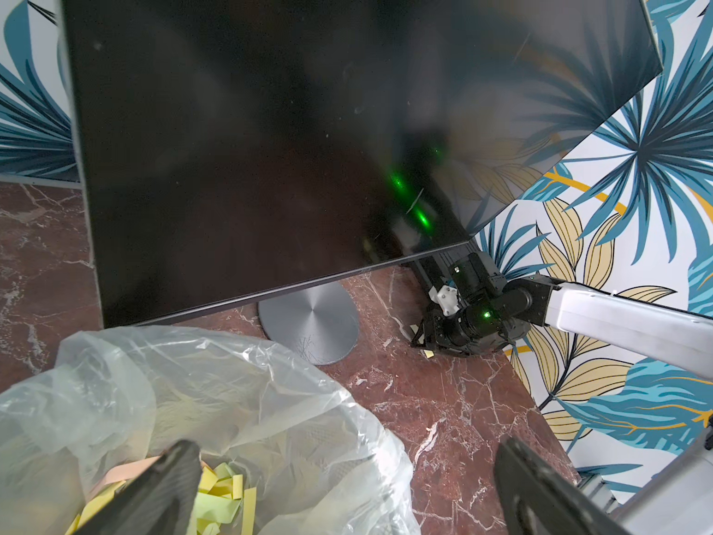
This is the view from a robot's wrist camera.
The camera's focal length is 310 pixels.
Q1. Would the gripper have to move left or right to meet the pale yellow sticky note at (247, 527)?
A1. left

Q2. Operator question: how far should I jog the arm left/right and up/down to center on the pale green sticky note at (214, 508)?
A2. left 5.2 inches; down 9.7 inches

Q3. Find how much the pale yellow sticky note at (247, 527) is above or below the end effector axis, per the wrist camera.
A3. down 9.5 inches

